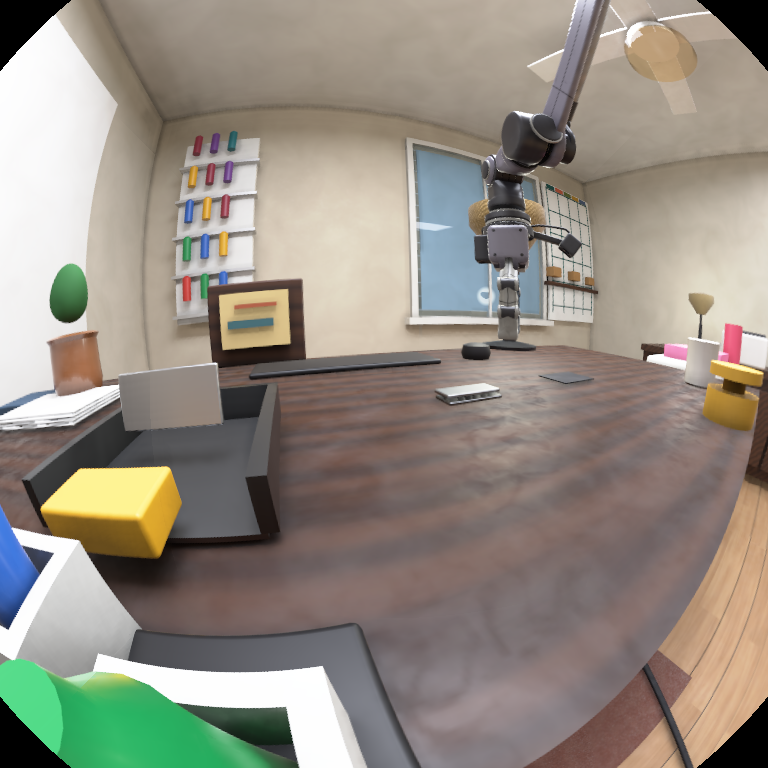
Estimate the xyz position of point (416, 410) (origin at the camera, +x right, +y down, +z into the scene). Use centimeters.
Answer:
(4.0, 3.2, 36.3)

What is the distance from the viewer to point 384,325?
2210mm

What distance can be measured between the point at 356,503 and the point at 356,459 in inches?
2.45

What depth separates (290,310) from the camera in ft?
2.41

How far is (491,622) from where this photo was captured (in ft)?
0.29

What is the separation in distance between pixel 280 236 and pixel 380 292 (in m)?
0.84

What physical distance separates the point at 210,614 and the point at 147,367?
2304 mm

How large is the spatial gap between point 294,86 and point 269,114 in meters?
0.33

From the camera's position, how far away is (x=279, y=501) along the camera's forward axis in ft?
0.55

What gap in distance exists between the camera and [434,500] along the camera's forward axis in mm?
183

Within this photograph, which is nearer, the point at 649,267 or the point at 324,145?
the point at 324,145

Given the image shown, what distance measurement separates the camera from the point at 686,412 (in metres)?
0.28

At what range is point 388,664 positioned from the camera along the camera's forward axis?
0.247 feet

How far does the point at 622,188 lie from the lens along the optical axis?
205.3 cm

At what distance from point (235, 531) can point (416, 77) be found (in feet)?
8.31

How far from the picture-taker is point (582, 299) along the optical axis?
2.76 m

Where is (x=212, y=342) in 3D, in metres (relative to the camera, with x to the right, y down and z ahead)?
(-0.448, -0.108, 0.687)

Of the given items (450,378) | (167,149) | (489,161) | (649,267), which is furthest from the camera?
(649,267)

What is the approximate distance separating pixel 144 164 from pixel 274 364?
218.0 centimetres

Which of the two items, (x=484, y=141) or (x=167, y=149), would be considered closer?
(x=167, y=149)

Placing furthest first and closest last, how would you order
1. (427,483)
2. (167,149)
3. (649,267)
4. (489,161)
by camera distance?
(649,267) → (167,149) → (489,161) → (427,483)

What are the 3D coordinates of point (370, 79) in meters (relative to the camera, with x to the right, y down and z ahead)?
(-0.095, -2.153, 1.320)

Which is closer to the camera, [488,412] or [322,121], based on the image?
[488,412]
